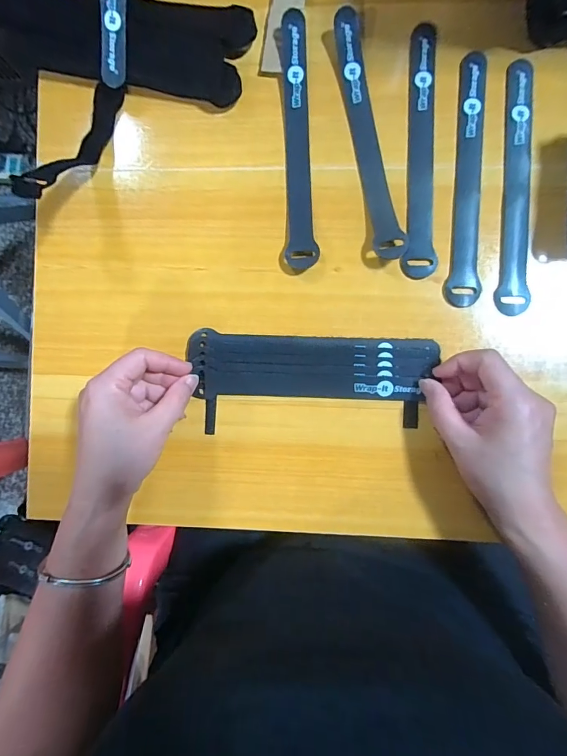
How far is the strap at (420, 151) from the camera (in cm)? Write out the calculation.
Opposite edges: (419, 24), (419, 279)
Physical size ≈ 20.9 cm
Size in pixels = 279 - 24 = 255 px
Focal length ≈ 390 px
Depth = focal length * physical size / size in pixels = 390 * 20.9 / 255 = 32.0 cm
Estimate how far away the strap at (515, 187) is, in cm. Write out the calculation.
Opposite edges: (515, 61), (512, 317)
Physical size ≈ 20.4 cm
Size in pixels = sqrt((515 - 512)^2 + (317 - 61)^2) = 256 px
Depth = focal length * physical size / size in pixels = 390 * 20.4 / 256 = 31.1 cm
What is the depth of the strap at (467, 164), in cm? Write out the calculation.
Opposite edges: (468, 52), (460, 307)
Physical size ≈ 20.9 cm
Size in pixels = sqrt((468 - 460)^2 + (307 - 52)^2) = 255 px
Depth = focal length * physical size / size in pixels = 390 * 20.9 / 255 = 32.0 cm
